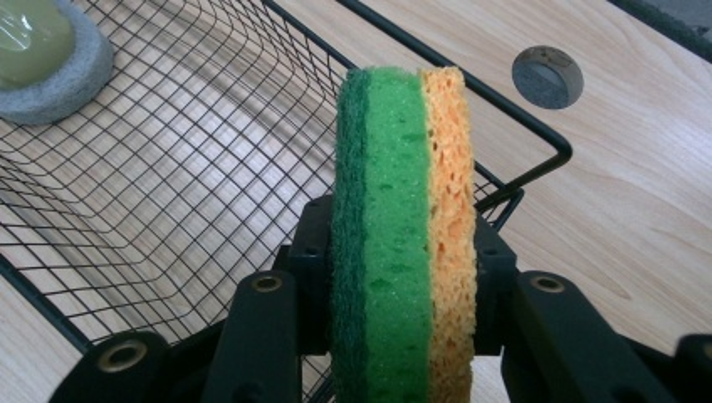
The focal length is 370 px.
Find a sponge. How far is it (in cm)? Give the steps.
Location: (37, 104)
Edges: (30, 123), (93, 22)
Size in pixels = sqrt((93 - 30)^2 + (123 - 22)^2) = 119 px
True size ≈ 7.1 cm
Depth = focal length * true size / size in pixels = 370 * 7.1 / 119 = 22.1 cm
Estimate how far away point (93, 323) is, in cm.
19.4
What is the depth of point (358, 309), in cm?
6.7
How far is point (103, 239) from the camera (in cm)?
20.5
